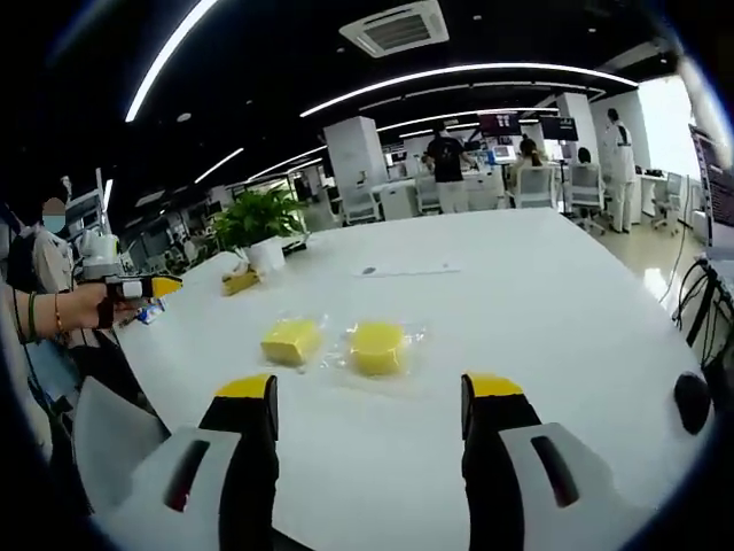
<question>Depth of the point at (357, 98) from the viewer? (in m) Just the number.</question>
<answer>4.263</answer>
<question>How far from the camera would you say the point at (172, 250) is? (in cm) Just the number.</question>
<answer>439.5</answer>
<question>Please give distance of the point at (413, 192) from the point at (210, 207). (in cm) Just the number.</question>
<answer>520.1</answer>
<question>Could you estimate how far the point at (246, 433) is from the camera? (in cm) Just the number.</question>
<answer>6.1</answer>
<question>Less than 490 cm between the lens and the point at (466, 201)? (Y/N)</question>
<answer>Y.</answer>
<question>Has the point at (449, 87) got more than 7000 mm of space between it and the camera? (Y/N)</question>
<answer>N.</answer>
